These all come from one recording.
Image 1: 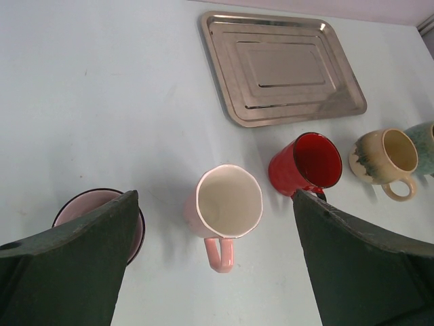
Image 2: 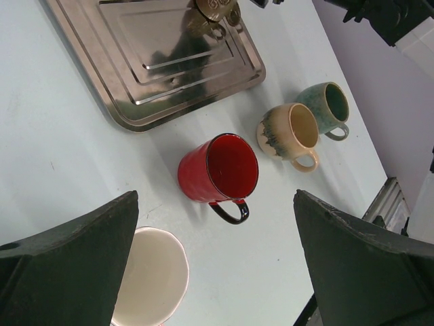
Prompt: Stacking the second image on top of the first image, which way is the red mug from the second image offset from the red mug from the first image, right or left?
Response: left

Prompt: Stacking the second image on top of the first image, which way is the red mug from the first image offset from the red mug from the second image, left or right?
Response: right

